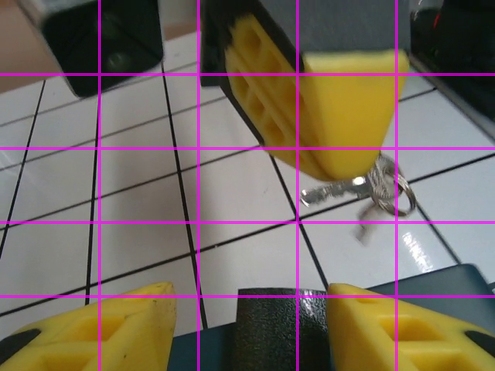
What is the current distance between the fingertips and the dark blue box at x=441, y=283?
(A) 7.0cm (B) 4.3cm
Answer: (A) 7.0cm
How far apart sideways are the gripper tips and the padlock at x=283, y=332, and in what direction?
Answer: Right 1.1cm
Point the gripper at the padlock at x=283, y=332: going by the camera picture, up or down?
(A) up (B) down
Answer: (B) down
